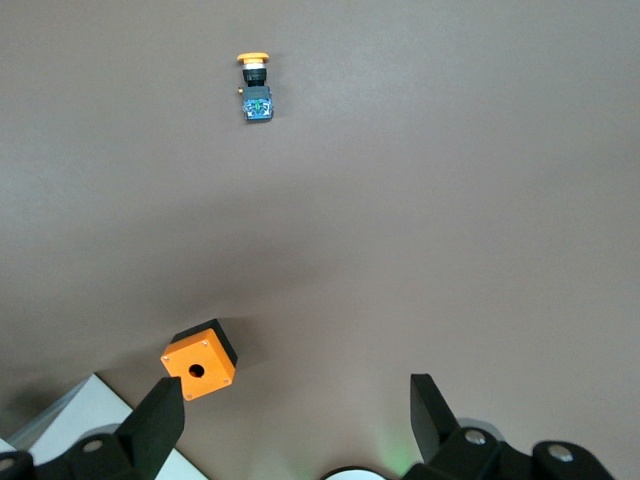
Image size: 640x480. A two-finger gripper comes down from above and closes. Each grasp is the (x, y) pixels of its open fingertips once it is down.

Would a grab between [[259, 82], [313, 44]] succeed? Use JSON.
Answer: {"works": false, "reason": "finger_hits_object"}

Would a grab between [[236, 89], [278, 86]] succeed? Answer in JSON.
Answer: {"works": true}

